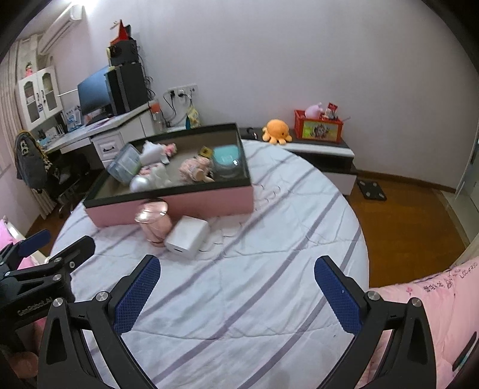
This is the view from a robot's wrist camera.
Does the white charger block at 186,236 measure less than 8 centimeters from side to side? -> Yep
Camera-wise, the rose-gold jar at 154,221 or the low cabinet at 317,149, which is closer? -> rose-gold jar
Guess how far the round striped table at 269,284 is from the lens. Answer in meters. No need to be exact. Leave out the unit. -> 0.18
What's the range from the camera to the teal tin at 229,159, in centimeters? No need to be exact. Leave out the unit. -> 31
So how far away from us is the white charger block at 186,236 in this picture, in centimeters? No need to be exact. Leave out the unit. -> 22
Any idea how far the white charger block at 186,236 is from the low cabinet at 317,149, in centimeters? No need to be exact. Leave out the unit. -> 109
